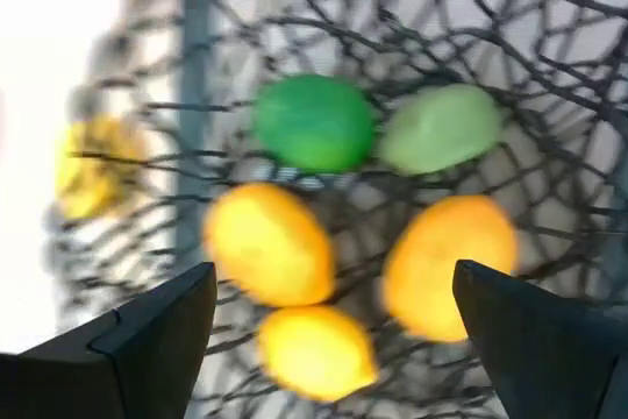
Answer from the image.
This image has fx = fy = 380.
Operator: Tapping the yellow fruit at (463, 228) on its left side as the camera sees it: will that move the yellow fruit at (463, 228) away from the orange-yellow fruit at (266, 240)?
Robot: yes
Operator: If the robot clears objects from right to left in the image, which does it pick first, the yellow fruit at (463, 228) or the green lime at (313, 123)?
Robot: the yellow fruit
